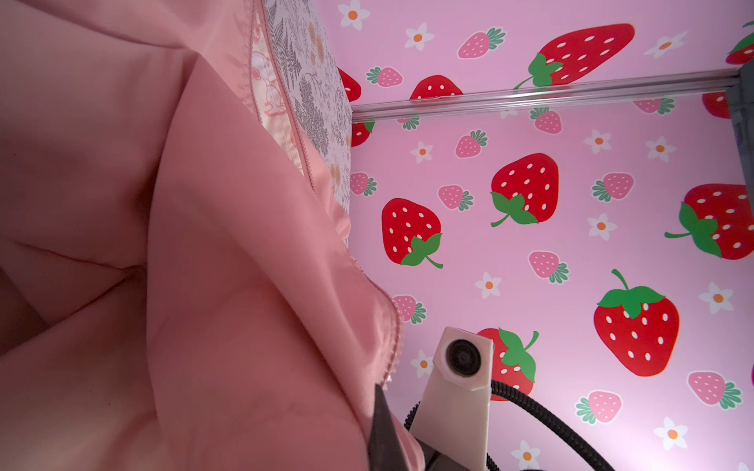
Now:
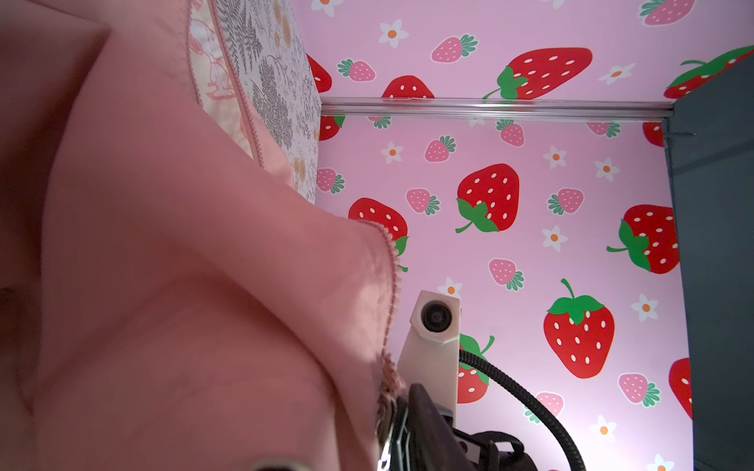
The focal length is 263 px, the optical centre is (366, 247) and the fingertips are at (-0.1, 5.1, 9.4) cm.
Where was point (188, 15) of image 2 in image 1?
[250, 49]
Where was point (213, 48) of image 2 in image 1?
[268, 73]
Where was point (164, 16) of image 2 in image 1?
[233, 52]
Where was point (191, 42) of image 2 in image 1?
[252, 71]
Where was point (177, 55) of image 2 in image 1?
[243, 83]
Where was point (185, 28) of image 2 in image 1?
[248, 60]
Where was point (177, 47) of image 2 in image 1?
[243, 76]
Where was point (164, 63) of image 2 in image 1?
[234, 90]
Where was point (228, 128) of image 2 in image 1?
[280, 140]
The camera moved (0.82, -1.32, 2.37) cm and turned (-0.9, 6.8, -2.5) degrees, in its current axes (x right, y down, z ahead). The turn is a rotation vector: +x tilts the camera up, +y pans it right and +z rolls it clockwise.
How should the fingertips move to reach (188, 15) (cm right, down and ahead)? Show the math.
Match in image 1: (250, 49)
Lens distortion: small
Corrected for the turn = (250, 49) rotated by (0.9, -6.8, 2.5) degrees = (218, 24)
Disparity in x = 218 − 188 = 30 px
Pixels from centre = 218 − 366 = -148 px
Depth = (focal length × move right − pixels from centre × move ahead) / disparity = (263 × 0.82 − (-148) × 2.37) / 30 = (215.66 − (-350.76)) / 30 = 566.42 / 30 = 18.9 cm
Right of the camera ≈ -12.7 cm
Down from the camera ≈ -15.6 cm
Offset = (right, down, depth) − fingertips = (-12.7, -15.6, 18.9) − (-0.1, 5.1, 9.4) = (-12.6, -20.7, 9.5) cm
Would closing now pinch that exact spot? no
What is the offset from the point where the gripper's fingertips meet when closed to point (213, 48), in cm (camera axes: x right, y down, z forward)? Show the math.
Match in image 1: (268, 73)
Lens distortion: small
Corrected for the turn = (268, 73) rotated by (0.9, -6.8, 2.5) degrees = (238, 53)
Disparity in x = 238 − 213 = 25 px
Pixels from centre = 238 − 366 = -128 px
Depth = (focal length × move right − pixels from centre × move ahead) / disparity = (263 × 0.82 − (-128) × 2.37) / 25 = (215.66 − (-303.36)) / 25 = 519.02 / 25 = 20.8 cm
Right of the camera ≈ -12.1 cm
Down from the camera ≈ -14.8 cm
Offset = (right, down, depth) − fingertips = (-12.1, -14.8, 20.8) − (-0.1, 5.1, 9.4) = (-12.0, -19.9, 11.4) cm
Would closing now pinch that exact spot? no
